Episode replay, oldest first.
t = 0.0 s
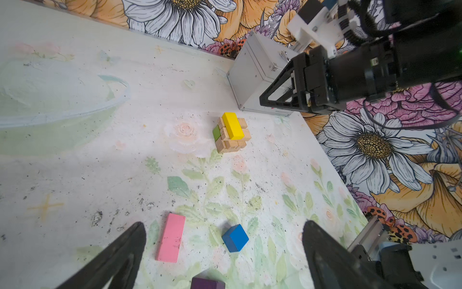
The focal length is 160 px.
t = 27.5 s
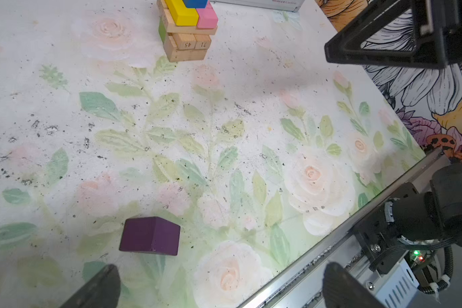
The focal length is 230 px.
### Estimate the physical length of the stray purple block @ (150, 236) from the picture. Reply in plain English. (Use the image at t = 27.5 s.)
About 57 millimetres, I think.

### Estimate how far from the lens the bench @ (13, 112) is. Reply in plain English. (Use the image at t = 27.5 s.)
I'd say 238 millimetres.

